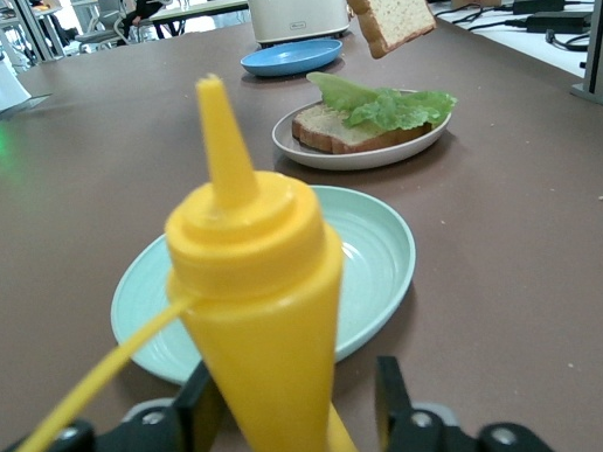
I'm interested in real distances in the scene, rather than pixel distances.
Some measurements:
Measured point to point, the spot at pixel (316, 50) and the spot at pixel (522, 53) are 41.1 cm apart.
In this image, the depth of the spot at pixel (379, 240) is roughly 32.2 cm.
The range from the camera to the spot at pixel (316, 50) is 93.0 cm.
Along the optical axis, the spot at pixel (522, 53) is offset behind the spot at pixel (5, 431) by 43.7 cm.
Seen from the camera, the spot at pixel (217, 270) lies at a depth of 9.2 cm.
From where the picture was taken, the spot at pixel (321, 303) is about 10.3 cm away.
